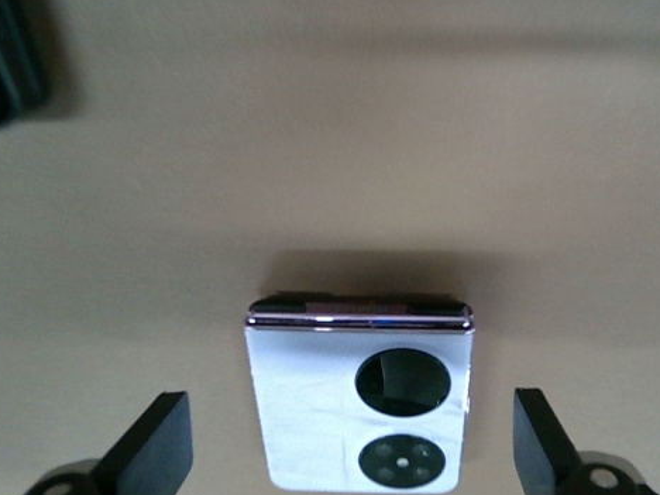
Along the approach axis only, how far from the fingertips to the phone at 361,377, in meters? Roughly 0.018m
